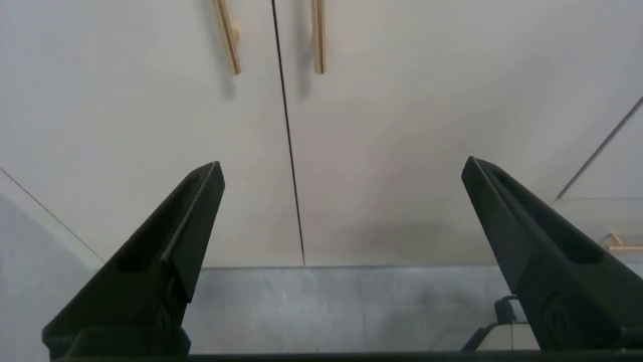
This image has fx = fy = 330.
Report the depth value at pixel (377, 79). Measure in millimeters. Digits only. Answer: 366
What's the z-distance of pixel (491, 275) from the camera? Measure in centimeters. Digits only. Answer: 83.9
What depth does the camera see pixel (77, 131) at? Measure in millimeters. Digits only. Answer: 419
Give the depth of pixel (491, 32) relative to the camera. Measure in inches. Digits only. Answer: 12.8
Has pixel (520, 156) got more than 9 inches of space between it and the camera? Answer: yes
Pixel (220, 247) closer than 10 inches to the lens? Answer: no
